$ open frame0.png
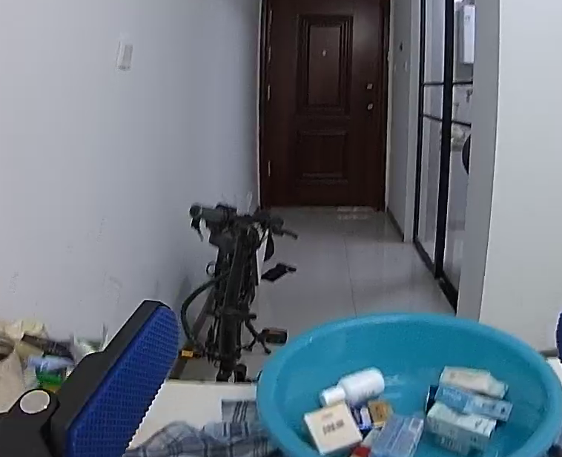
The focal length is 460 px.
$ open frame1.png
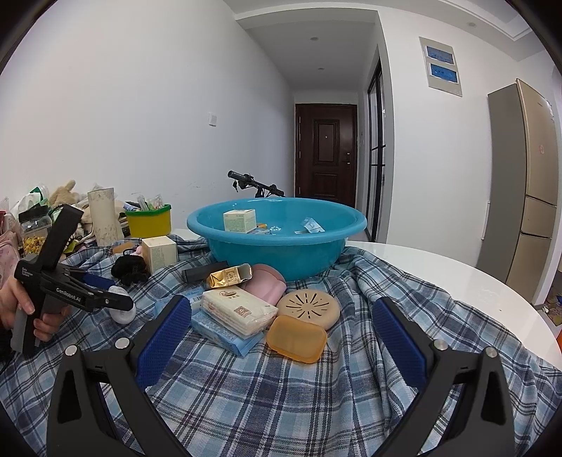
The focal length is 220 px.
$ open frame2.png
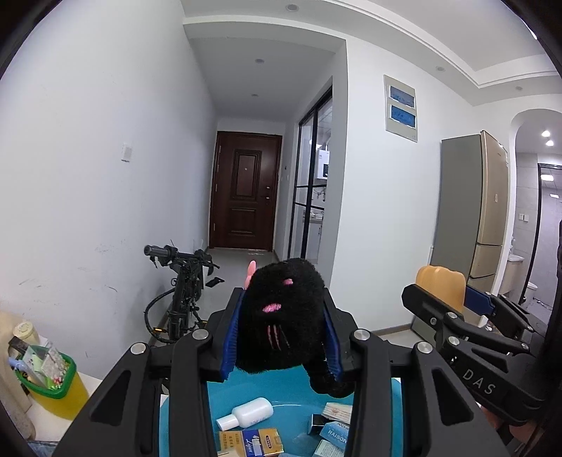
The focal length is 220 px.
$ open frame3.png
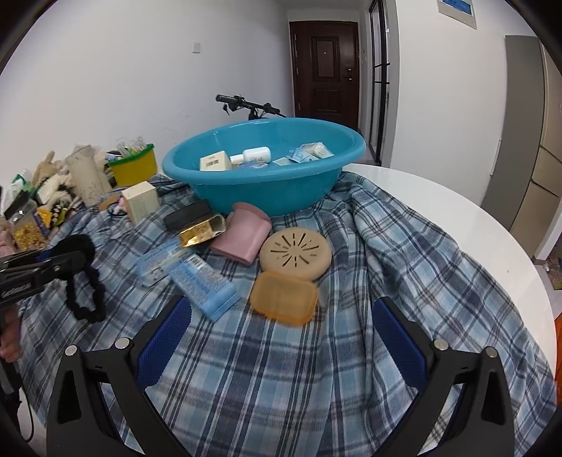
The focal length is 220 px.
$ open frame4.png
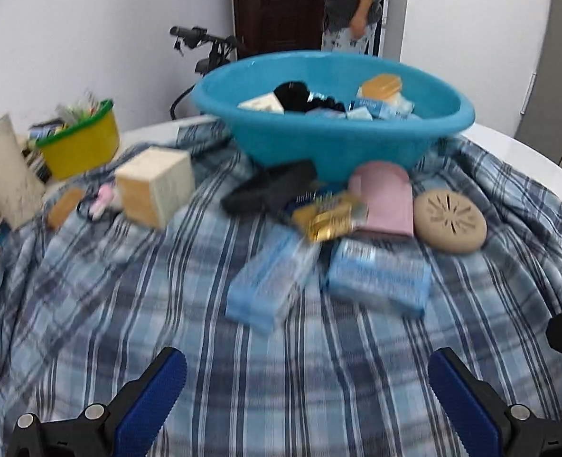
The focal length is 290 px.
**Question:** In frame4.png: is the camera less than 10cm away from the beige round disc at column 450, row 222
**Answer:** nope

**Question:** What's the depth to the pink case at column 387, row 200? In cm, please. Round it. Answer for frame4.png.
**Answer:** 24cm

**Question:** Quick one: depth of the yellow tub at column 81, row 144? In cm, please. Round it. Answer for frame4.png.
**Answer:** 36cm

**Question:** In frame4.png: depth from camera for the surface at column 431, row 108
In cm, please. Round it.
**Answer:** 35cm

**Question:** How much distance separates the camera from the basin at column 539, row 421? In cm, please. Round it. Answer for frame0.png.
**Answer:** 39cm

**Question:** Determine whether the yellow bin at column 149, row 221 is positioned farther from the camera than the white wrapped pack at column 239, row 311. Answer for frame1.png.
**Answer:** yep

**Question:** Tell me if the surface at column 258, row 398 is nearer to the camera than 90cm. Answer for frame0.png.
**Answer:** yep

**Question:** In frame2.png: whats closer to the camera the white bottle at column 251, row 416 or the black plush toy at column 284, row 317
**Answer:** the black plush toy

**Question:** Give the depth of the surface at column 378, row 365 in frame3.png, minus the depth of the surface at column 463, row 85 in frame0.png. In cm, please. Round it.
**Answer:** -214cm

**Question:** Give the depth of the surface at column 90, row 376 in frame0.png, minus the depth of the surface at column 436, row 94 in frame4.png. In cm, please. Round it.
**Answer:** -26cm

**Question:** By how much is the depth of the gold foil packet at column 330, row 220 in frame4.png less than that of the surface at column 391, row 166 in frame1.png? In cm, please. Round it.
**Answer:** 118cm

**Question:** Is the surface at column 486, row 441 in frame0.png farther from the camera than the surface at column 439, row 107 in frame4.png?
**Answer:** yep

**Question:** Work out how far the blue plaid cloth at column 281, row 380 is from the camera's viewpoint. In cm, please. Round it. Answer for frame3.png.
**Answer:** 15cm

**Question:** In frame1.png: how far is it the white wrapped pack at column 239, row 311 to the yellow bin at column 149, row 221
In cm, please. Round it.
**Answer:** 46cm

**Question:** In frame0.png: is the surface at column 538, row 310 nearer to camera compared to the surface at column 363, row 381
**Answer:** nope

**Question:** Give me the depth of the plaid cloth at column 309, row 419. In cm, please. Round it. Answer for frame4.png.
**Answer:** 14cm

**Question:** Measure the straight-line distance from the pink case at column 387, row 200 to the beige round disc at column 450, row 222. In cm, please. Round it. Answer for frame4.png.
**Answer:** 7cm

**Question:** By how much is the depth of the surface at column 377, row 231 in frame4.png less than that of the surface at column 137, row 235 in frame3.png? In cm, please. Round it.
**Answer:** 4cm

